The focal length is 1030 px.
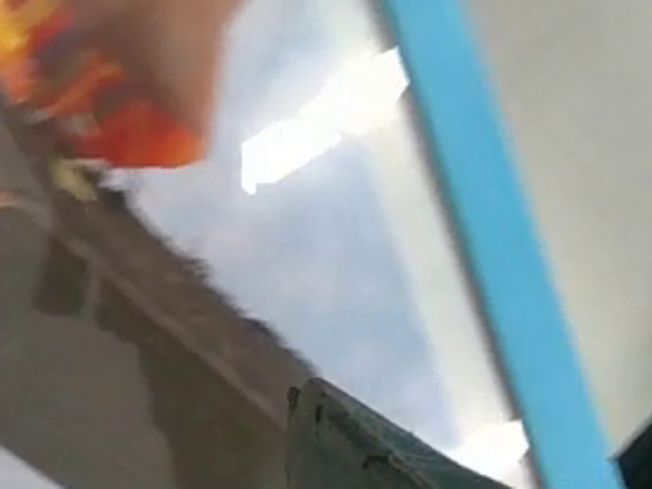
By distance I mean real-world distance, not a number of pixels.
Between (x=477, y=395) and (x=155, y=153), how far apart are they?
12.4cm

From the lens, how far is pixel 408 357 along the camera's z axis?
333 millimetres

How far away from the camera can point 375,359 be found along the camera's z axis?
33.2cm

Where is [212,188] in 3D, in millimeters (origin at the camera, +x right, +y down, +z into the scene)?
(-36, -17, 322)

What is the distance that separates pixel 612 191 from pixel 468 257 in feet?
1.063

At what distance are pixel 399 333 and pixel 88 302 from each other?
0.317 feet

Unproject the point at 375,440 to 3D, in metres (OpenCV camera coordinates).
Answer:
(0.005, 0.022, 0.118)

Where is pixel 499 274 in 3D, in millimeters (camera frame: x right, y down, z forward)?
(49, 9, 331)

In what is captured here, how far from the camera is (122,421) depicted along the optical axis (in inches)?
12.78

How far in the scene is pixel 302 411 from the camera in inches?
5.68

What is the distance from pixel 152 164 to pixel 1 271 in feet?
0.192

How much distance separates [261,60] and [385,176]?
0.169 ft

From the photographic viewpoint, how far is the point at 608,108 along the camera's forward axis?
25.07 inches

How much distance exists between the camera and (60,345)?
318 millimetres

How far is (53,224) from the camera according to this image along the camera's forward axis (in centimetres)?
31.3

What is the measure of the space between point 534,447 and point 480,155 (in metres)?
0.091

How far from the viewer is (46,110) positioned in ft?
1.023

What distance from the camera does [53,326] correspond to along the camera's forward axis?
0.317 metres
